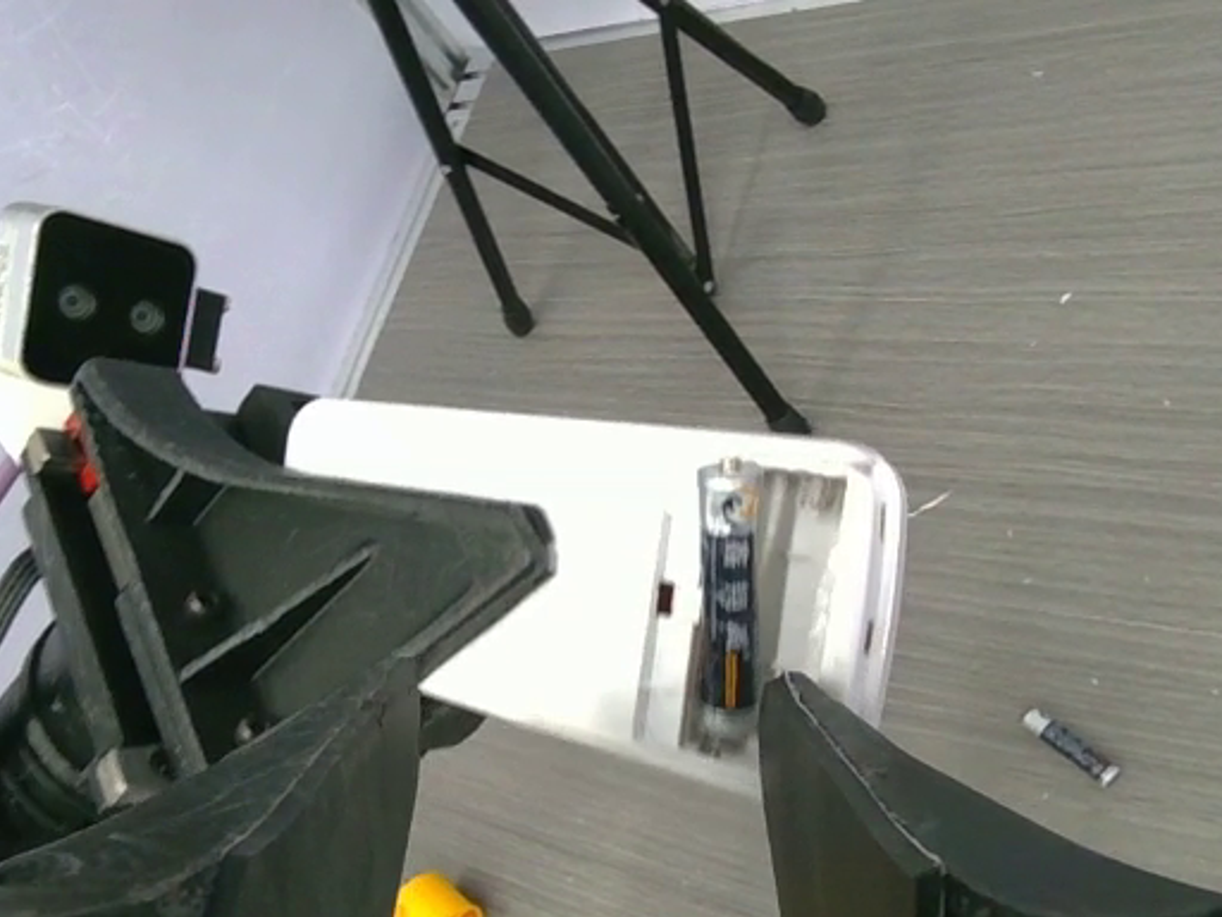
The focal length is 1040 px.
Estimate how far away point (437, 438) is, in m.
0.190
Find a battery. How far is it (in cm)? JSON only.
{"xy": [731, 478], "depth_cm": 15.4}
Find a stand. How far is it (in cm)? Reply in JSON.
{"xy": [633, 225], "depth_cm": 46.2}
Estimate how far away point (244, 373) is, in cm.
75.5
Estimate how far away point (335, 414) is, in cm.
20.8
